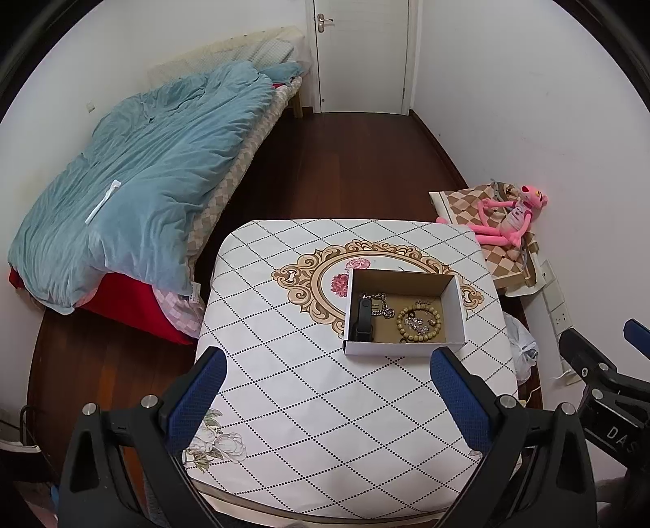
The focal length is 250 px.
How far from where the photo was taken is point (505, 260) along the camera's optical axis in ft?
2.428

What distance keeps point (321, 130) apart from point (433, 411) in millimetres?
2065

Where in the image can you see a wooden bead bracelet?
(418, 325)

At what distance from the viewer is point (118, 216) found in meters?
0.383

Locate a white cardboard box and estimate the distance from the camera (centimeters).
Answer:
(406, 348), 33.4 centimeters

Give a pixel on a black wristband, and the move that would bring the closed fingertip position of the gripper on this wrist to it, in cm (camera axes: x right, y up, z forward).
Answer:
[361, 320], offset (5.2, -3.1, 23.3)

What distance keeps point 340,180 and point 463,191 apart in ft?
2.335

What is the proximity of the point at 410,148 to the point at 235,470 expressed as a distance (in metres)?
1.982

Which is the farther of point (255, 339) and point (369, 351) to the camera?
point (255, 339)

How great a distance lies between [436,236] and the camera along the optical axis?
51.7 centimetres

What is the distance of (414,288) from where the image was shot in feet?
1.364

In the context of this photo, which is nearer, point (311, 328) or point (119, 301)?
point (311, 328)

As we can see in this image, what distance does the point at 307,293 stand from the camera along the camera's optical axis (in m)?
0.453

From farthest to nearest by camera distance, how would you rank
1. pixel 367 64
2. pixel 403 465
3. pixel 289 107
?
pixel 289 107 → pixel 367 64 → pixel 403 465

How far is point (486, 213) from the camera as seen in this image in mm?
855

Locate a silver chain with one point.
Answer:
(384, 306)

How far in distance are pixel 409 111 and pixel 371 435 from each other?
2.616 meters

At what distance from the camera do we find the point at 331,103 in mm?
1979

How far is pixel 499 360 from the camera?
0.352 metres

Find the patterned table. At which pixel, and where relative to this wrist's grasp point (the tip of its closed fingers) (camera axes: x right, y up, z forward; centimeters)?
[308, 406], offset (-2.7, -16.3, 21.1)

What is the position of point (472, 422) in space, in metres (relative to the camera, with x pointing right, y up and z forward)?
(0.053, -0.053, 0.067)

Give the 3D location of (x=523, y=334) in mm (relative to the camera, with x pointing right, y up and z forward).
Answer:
(674, -199, 642)

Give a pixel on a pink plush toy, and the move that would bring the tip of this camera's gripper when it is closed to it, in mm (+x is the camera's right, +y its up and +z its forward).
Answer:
(512, 215), offset (692, 262, 590)
